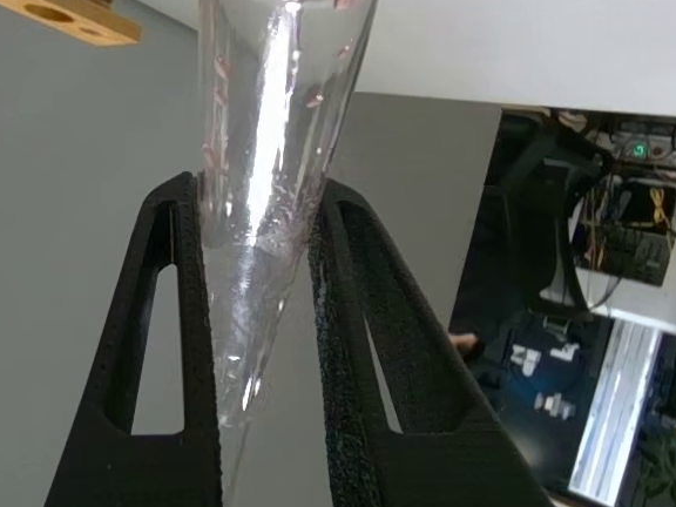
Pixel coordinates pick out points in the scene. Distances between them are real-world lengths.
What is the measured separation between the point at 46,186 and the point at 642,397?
3280 mm

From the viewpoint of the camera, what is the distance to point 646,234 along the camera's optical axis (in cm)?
306.5

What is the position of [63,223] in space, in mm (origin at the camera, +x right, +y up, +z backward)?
(-225, 24, -595)

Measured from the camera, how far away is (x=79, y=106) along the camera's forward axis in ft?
1.929

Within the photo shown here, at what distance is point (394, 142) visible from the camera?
92.4 centimetres

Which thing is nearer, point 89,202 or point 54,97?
point 54,97

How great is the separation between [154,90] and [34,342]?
0.240 metres

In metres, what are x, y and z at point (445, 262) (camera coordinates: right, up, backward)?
(0.140, -0.011, -1.083)

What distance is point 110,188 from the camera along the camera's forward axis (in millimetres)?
626

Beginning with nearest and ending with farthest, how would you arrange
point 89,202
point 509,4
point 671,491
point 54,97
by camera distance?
point 509,4 → point 54,97 → point 89,202 → point 671,491

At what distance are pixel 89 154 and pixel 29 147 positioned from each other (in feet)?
0.187

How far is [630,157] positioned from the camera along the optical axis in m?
3.053

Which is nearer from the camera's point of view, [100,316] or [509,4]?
[509,4]

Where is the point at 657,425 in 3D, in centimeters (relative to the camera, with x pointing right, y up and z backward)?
(131.0, -71.7, -350.2)

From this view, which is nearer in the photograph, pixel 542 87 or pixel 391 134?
pixel 542 87

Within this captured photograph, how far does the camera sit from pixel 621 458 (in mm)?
3511

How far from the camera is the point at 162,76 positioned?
65.0cm

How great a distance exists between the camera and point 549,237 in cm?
296.1

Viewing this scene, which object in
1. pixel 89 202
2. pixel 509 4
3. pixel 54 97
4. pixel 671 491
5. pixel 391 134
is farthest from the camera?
pixel 671 491

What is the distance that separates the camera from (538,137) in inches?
104.26

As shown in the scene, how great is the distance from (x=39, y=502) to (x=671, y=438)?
332.3 cm

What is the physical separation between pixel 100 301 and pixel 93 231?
63 millimetres

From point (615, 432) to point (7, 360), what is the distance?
131.20 inches
